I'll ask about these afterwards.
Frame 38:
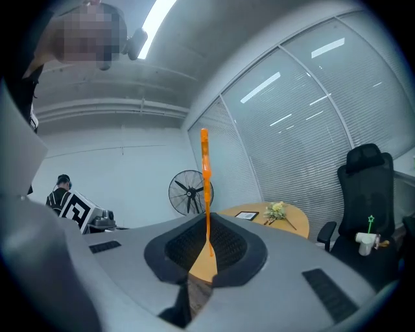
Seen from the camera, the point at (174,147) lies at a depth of 2.07 metres.
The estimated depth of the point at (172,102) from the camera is 2.15 metres.
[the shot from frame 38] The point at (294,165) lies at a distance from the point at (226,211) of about 0.91 metres.
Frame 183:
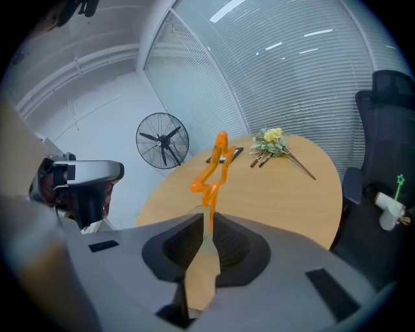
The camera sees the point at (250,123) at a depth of 0.79 metres.
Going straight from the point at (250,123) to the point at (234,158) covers 0.49 metres.
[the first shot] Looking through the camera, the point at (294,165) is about 0.80 metres away.
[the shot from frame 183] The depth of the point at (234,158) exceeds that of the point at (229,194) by 0.20 metres.
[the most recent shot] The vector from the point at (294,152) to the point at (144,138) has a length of 1.52 metres.
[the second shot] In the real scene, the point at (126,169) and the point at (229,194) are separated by 1.62 metres, point to point.
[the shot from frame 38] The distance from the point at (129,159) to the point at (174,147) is 0.93 metres.
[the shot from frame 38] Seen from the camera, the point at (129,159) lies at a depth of 1.49 metres.
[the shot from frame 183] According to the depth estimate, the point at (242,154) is 0.51 metres from the camera.
